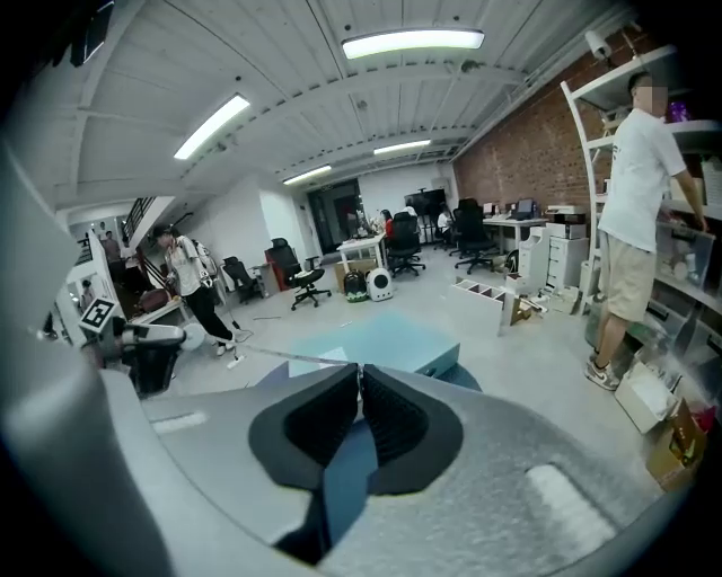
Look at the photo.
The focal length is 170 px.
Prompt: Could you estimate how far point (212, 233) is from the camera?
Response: 11.6ft.

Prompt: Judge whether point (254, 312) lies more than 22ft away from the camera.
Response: No.

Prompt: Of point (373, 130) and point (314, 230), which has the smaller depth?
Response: Point (373, 130).

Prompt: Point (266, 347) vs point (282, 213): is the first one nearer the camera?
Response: Yes.

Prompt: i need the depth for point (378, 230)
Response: 11.4ft.

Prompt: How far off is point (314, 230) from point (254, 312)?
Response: 10.4ft.

